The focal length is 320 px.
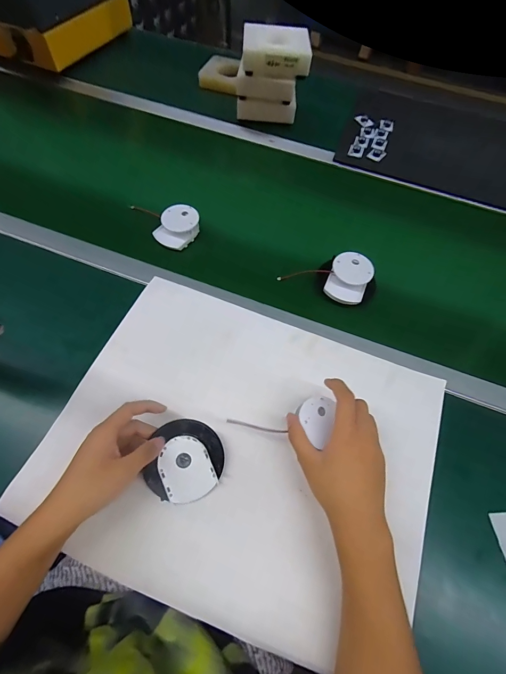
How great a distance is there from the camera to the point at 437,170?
2.892 ft

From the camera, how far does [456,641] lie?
338 mm

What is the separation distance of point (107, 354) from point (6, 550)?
0.24 metres

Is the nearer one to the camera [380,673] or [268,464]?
[380,673]

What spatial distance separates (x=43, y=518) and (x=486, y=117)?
45.40 inches

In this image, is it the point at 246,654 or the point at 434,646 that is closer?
the point at 434,646

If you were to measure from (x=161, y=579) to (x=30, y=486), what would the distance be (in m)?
0.20

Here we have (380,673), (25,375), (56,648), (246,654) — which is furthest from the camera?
(25,375)

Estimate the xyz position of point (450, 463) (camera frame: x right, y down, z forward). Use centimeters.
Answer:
(25.4, 16.3, 41.4)

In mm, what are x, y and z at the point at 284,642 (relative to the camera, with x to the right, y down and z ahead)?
(32, 311, 327)

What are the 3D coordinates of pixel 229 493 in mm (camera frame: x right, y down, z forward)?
(-28, 193, 396)

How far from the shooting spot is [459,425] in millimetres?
442

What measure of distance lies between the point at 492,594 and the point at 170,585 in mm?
356

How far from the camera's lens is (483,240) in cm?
85.3

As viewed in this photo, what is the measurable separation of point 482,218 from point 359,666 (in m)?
0.95

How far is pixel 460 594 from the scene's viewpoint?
14.02 inches

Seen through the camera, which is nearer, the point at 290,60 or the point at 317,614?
the point at 317,614

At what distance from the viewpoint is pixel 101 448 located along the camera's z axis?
1.114ft

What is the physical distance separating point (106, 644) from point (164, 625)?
0.07m

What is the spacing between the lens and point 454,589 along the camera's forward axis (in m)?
0.36

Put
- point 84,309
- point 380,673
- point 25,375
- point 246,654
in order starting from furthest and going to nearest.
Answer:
1. point 84,309
2. point 25,375
3. point 246,654
4. point 380,673

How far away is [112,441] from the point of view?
346 millimetres

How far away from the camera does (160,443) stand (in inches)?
15.02
